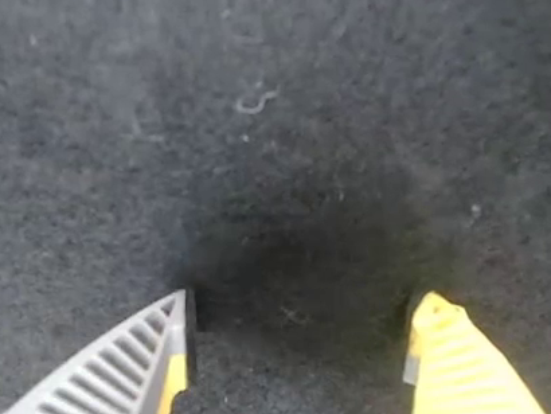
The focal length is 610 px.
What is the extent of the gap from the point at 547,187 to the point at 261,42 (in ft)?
0.168

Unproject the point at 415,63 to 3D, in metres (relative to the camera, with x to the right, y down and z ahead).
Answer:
(0.020, -0.020, 0.089)

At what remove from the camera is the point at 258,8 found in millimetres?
84

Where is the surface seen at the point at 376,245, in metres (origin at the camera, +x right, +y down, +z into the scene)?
(0.017, 0.007, 0.106)

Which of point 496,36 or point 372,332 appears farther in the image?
point 372,332

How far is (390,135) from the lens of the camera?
0.311 ft

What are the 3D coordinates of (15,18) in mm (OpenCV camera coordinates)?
(-36, -26, 83)

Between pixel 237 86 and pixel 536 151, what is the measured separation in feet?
0.153

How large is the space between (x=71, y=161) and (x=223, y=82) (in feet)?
0.092

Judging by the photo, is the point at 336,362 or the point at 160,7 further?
the point at 336,362

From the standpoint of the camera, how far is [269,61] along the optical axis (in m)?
0.088

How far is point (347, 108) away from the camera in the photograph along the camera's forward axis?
92 millimetres

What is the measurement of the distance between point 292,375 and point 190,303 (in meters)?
0.031

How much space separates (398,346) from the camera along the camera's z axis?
11.9 centimetres

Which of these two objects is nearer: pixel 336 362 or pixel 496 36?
pixel 496 36

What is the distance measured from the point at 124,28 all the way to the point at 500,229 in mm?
68

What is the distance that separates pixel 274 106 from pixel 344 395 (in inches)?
2.57

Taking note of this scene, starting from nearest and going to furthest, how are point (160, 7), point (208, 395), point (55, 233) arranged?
point (160, 7), point (55, 233), point (208, 395)

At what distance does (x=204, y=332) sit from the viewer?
0.381ft

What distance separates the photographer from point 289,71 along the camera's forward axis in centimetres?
8.9

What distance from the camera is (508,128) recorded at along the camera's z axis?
3.74 inches

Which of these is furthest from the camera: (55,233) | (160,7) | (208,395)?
(208,395)

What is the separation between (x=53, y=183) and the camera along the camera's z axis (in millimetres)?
97
